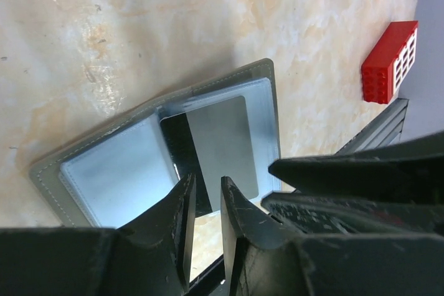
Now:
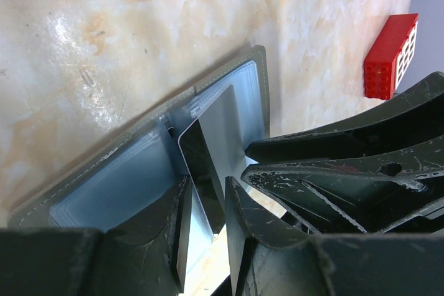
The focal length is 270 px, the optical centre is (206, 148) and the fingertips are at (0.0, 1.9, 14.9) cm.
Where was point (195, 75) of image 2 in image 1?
[183, 75]
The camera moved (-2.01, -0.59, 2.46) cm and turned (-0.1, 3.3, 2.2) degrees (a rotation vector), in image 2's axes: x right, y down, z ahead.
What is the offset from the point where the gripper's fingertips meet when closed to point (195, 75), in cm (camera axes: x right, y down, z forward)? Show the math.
Match in image 1: (183, 75)
Lens distortion: small
Without the rotation = (183, 75) rotated by (0.1, -3.3, -2.2) degrees = (164, 75)
Disparity in x = 164 − 195 = -31 px
Pixels from centre = 164 − 206 = -42 px
Depth = (focal length × move right − pixels from centre × move ahead) ÷ disparity = (270 × (-2.01) − (-42) × 2.46) ÷ (-31) = (-542.7 − (-103.32)) ÷ (-31) = -439.38 ÷ (-31) = 14.2 cm
Right of the camera = (x − centre x) × depth ÷ focal length = (195 − 206) × 14.2 ÷ 270 = -0.6 cm
Down from the camera = (y − centre y) × depth ÷ focal length = (75 − 148) × 14.2 ÷ 270 = -3.8 cm
From the fingertips = (right, down, depth) − fingertips = (-0.6, -3.8, 14.2) − (0.0, 1.9, 14.9) = (-0.6, -5.7, -0.7) cm
If I closed now, would that point be between the fingertips? no
